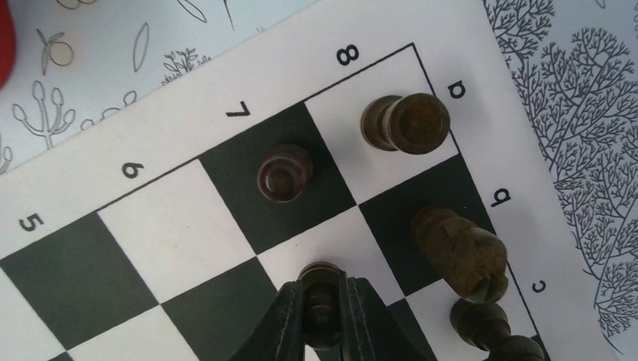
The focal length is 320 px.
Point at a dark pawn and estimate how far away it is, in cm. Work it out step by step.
Location: (284, 174)
Edge pixels: (263, 162), (306, 184)
Size in the image = sqrt((306 - 263)^2 + (184 - 162)^2) = 48 px
True size: about 1.2 cm
Distance from the camera = focal length * true size / size in the image = 320 * 1.2 / 48 = 8.0 cm
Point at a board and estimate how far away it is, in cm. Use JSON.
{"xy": [151, 252], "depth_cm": 10.4}
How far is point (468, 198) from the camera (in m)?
0.105
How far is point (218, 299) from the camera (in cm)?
10.8
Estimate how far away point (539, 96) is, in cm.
10.1
